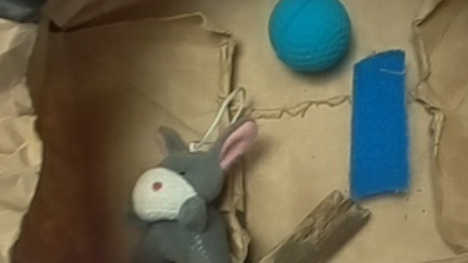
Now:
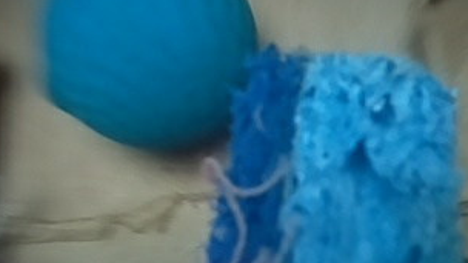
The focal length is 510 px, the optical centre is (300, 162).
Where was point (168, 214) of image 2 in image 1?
[306, 109]
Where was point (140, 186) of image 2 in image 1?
[295, 97]
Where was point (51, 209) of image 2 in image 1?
[257, 105]
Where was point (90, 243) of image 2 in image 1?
[274, 119]
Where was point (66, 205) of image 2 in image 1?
[264, 103]
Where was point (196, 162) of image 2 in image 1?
[318, 87]
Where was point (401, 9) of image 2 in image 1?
[411, 23]
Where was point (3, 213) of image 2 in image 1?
[238, 105]
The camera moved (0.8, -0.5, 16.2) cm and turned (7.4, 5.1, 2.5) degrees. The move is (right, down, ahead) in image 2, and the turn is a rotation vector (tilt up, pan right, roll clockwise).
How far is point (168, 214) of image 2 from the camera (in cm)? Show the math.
Same point in image 1: (306, 109)
Lens distortion: small
Corrected for the turn = (306, 109) rotated by (-7.4, -5.1, -2.5) degrees = (260, 176)
Shift in x = 260 − 168 = 92 px
Pixels from centre = 260 − 300 = -40 px
Depth = (focal length × move right − pixels from centre × move ahead) / shift = (510 × 0.8 − (-40) × 16.2) / 92 = (408 − (-648)) / 92 = 1056 / 92 = 11.5 cm
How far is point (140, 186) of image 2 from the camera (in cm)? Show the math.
Same point in image 1: (295, 97)
Lens distortion: small
Corrected for the turn = (295, 97) rotated by (-7.4, -5.1, -2.5) degrees = (248, 164)
Shift in x = 248 − 140 = 108 px
Pixels from centre = 248 − 300 = -52 px
Depth = (focal length × move right − pixels from centre × move ahead) / shift = (510 × 0.8 − (-52) × 16.2) / 108 = (408 − (-842.4)) / 108 = 1250.4 / 108 = 11.6 cm
